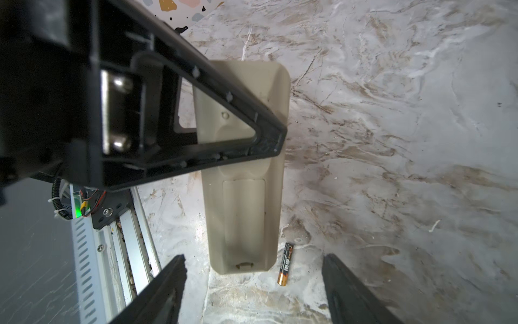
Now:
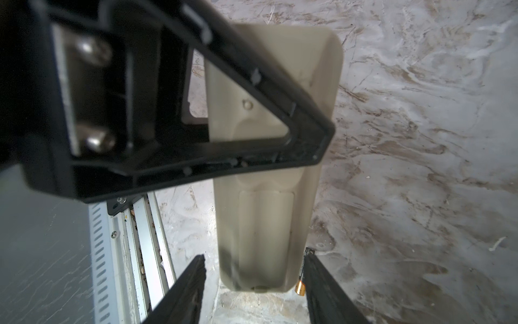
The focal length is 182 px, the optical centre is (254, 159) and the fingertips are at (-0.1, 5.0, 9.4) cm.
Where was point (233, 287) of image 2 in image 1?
[223, 267]
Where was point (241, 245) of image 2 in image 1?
[226, 225]
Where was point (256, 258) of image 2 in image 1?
[240, 236]
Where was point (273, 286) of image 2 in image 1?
[255, 261]
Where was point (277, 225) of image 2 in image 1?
[254, 207]
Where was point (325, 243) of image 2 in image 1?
[302, 238]
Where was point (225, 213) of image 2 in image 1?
[212, 201]
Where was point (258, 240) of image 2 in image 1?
[240, 220]
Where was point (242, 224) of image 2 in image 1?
[226, 208]
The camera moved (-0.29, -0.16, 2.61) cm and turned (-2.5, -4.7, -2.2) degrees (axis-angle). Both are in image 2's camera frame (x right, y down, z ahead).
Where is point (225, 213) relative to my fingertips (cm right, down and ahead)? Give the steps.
Match in image 1: (212, 201)
Lens distortion: small, but non-square pixels can throw off triangulation
Depth by eye ≈ 8.5 cm
Right of the camera ≈ -1.4 cm
Down from the camera ≈ 2.3 cm
From the fingertips = (right, down, depth) - fingertips = (-1.4, 2.3, 8.5) - (-0.1, 5.0, 9.4) = (-1.3, -2.7, -0.9) cm
Would the fingertips close on that exact spot? no
